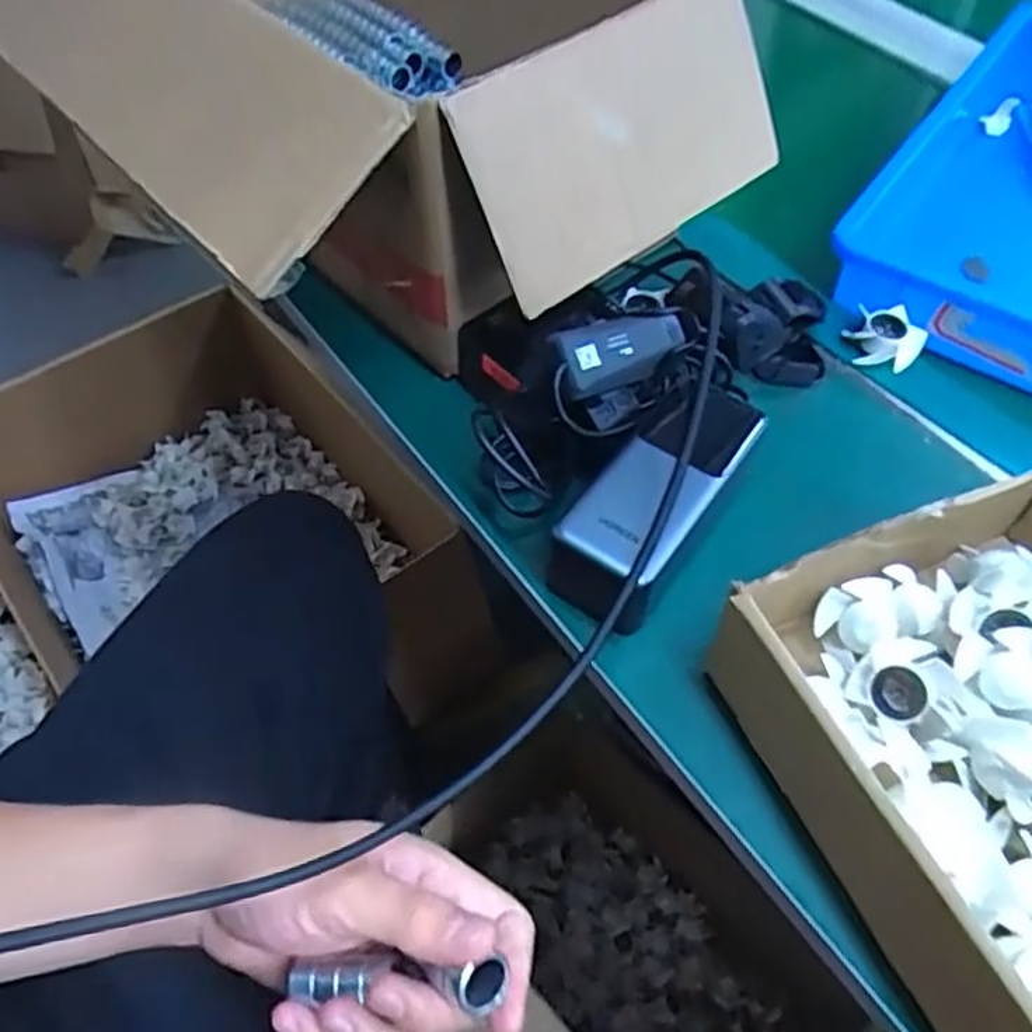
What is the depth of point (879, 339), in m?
0.495
